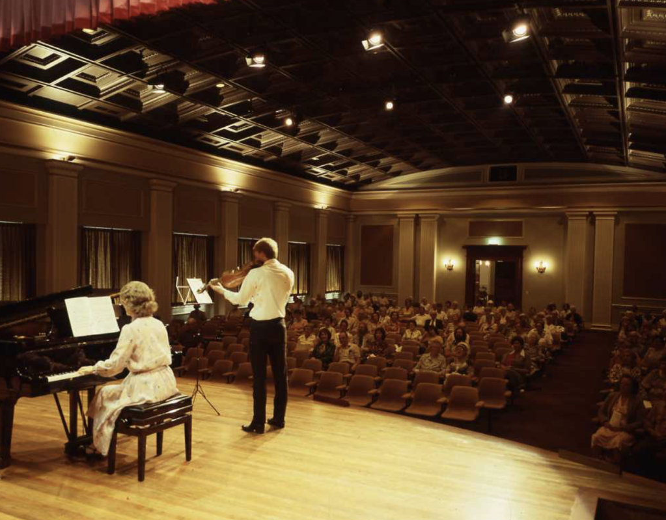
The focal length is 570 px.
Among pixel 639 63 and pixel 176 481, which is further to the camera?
pixel 639 63

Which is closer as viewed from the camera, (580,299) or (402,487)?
(402,487)

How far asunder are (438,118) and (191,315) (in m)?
7.65

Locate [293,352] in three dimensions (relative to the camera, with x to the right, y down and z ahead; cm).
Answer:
(-66, 154, 948)

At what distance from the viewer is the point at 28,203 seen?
10120 mm

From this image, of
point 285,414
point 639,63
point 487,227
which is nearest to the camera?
point 285,414

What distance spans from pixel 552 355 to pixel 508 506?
9.62 m

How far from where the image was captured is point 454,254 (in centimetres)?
2082

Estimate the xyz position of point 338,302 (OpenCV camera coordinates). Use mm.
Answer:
(192, 1376, 18449)

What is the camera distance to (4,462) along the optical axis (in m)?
4.21

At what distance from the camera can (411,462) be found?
4.71 m

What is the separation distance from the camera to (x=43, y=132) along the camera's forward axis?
10.2 meters

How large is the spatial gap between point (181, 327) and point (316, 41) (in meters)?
6.42

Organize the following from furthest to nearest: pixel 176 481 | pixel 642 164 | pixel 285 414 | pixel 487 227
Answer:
pixel 487 227, pixel 642 164, pixel 285 414, pixel 176 481

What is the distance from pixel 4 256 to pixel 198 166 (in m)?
5.24

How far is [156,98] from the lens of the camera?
37.0 ft

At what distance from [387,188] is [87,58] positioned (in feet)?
45.0

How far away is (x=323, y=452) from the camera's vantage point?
488 cm

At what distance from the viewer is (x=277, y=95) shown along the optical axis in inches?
462

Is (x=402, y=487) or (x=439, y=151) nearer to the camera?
(x=402, y=487)

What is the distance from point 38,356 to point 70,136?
7708mm

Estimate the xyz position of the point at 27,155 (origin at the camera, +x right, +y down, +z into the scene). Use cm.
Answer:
(-538, -184, 1004)

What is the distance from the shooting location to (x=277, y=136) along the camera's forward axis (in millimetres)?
14788
